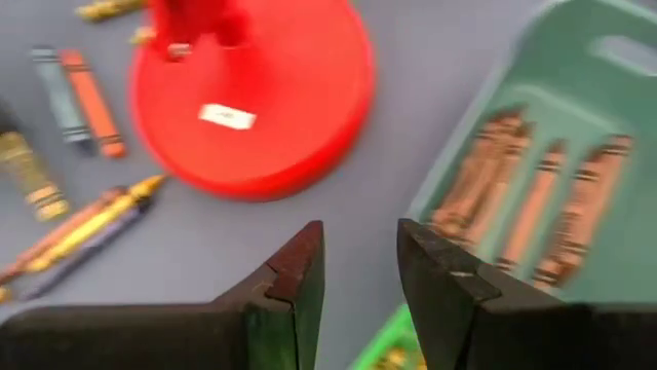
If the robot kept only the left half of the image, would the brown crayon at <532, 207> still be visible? no
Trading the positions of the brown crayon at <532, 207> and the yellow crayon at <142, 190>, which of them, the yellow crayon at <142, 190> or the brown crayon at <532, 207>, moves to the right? the yellow crayon
